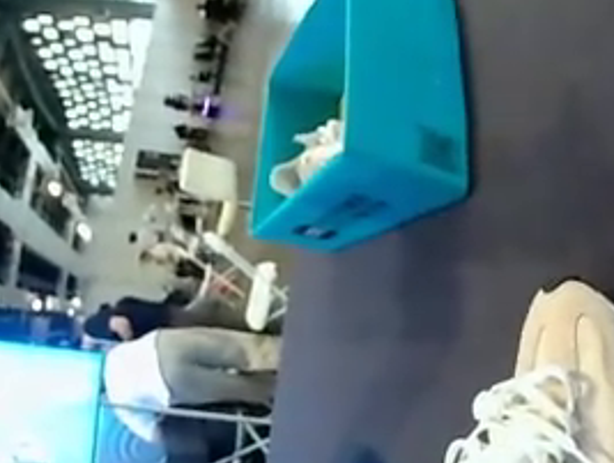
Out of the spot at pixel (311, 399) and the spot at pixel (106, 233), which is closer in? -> the spot at pixel (311, 399)
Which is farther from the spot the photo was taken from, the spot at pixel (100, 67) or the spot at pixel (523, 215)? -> the spot at pixel (100, 67)
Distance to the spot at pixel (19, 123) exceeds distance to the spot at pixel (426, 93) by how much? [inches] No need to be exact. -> 229 inches
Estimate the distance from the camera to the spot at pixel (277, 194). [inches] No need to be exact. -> 31 inches
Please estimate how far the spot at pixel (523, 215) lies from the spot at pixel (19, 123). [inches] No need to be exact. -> 298 inches
